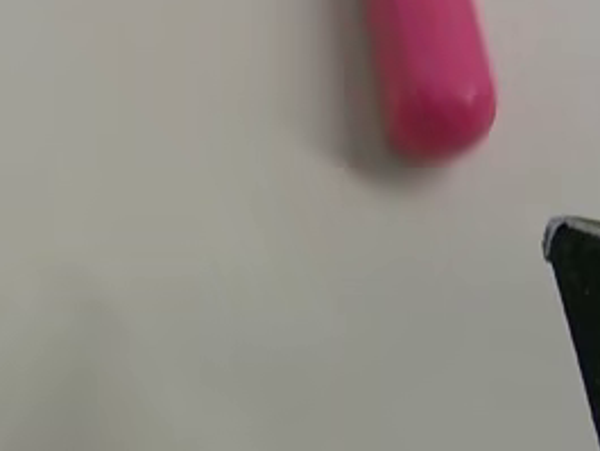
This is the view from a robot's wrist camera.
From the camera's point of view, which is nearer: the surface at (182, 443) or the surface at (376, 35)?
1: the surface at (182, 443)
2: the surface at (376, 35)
1: the surface at (182, 443)
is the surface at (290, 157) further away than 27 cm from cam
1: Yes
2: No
2: No
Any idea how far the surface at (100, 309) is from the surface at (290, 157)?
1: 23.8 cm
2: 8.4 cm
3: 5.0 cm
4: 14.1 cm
3: 5.0 cm
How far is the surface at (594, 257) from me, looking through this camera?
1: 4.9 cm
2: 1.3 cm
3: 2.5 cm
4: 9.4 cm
4: 9.4 cm
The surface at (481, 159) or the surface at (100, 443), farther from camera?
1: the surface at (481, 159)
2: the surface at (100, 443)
1: the surface at (481, 159)
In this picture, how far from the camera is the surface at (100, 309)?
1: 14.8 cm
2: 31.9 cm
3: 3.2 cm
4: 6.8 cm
1: 14.8 cm
